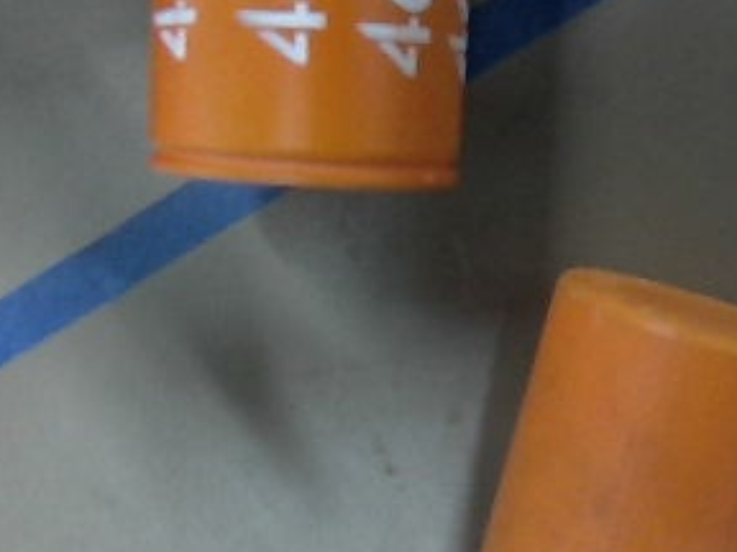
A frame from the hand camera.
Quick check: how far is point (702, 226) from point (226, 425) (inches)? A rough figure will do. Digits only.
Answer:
4
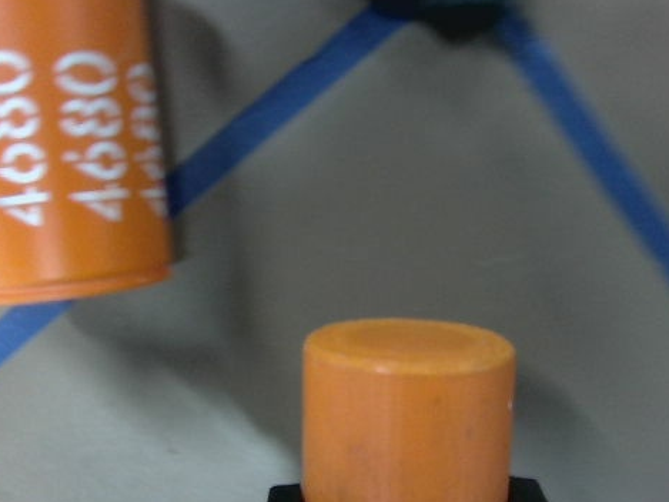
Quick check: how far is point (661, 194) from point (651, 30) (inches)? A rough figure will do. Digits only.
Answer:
2
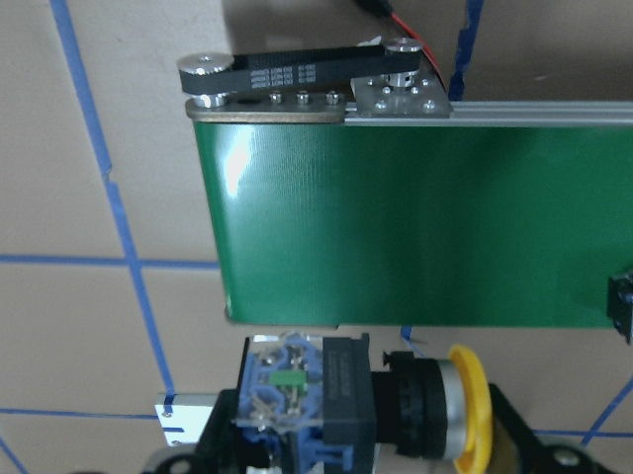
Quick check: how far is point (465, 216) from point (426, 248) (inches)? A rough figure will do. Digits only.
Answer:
1
